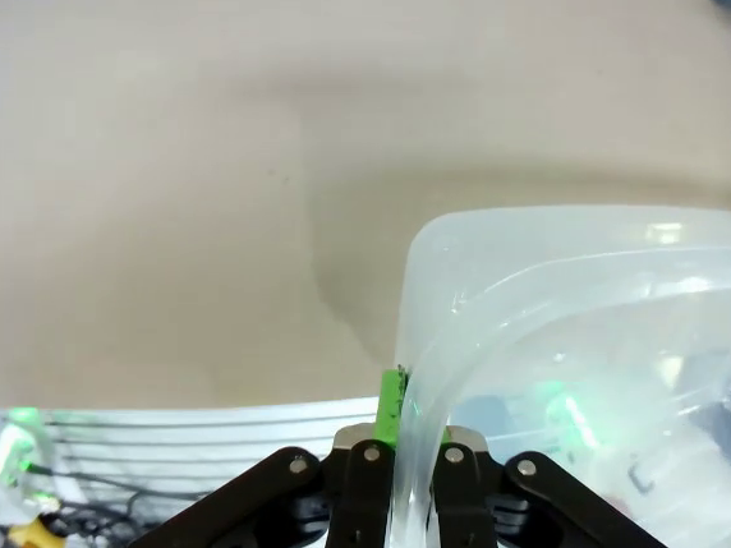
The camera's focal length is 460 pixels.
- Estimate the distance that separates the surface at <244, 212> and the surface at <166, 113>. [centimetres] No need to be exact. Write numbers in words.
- Seven centimetres
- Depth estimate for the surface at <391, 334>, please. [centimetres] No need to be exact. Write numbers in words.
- Twenty-eight centimetres
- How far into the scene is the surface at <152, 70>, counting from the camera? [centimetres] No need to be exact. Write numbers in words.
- Twenty centimetres
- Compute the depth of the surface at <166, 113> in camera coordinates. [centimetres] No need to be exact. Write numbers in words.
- Twenty-one centimetres
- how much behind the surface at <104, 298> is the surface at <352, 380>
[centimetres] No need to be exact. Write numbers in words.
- Four centimetres
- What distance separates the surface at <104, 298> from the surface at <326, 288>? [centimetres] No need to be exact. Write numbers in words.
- Fourteen centimetres
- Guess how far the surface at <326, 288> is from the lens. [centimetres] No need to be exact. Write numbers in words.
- Twenty-seven centimetres
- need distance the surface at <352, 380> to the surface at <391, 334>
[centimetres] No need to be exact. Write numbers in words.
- Four centimetres
